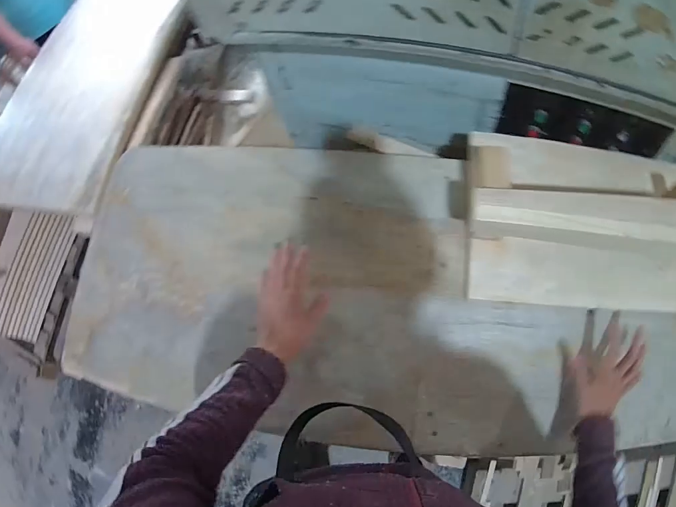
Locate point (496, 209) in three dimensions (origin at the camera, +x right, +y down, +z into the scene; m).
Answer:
(0.205, -0.054, 0.501)

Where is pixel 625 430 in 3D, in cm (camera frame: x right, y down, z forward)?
(48.8, 30.4, 51.6)

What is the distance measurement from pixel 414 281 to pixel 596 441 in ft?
1.193

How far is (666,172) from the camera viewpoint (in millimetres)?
620

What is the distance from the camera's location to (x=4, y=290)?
1.181 m

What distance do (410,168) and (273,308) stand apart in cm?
34.2

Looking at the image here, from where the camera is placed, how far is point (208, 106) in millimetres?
1570

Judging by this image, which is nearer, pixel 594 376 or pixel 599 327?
pixel 594 376

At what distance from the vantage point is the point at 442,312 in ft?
1.961

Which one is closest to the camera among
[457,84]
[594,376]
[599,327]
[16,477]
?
[594,376]

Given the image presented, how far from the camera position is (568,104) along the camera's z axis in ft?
2.104

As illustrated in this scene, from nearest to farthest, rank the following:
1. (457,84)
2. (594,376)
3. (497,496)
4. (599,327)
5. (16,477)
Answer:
1. (594,376)
2. (599,327)
3. (457,84)
4. (497,496)
5. (16,477)

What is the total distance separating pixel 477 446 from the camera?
0.537 m

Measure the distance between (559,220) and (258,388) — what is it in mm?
434

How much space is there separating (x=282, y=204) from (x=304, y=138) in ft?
1.177

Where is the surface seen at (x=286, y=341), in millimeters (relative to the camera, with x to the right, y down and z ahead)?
(-64, 112, 508)

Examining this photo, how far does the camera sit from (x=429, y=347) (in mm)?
585

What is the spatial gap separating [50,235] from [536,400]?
5.532ft

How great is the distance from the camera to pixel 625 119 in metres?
0.632

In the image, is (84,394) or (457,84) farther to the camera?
(84,394)

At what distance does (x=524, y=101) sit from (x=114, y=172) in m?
0.812

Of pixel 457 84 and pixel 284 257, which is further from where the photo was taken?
pixel 457 84

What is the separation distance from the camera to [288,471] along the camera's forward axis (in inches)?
16.41
